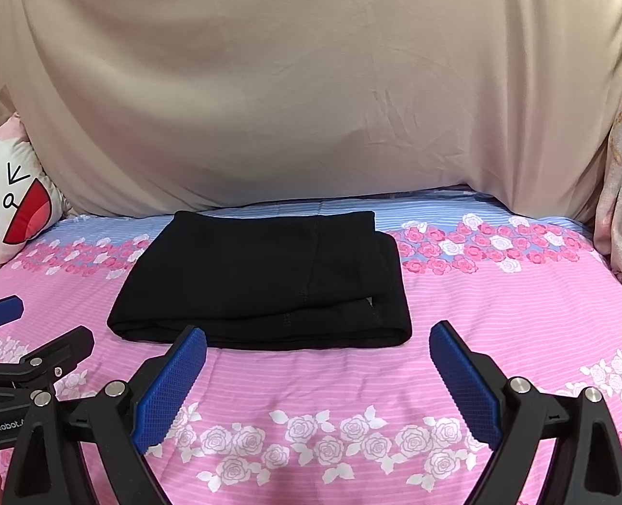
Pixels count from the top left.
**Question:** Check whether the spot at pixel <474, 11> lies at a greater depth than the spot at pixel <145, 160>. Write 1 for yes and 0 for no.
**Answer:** 0

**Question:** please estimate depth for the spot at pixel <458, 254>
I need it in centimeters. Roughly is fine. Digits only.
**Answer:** 35

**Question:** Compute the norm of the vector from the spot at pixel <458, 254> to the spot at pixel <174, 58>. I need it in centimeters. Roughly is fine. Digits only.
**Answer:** 46

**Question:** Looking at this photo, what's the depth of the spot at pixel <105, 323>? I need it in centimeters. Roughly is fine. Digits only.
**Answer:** 29

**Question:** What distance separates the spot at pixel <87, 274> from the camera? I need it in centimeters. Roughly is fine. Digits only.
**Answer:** 39

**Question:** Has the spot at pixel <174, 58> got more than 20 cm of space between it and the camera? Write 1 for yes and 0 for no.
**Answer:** 1

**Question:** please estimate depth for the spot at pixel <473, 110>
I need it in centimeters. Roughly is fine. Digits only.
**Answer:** 32

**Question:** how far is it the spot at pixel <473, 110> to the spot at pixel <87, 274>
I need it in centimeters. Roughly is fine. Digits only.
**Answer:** 63

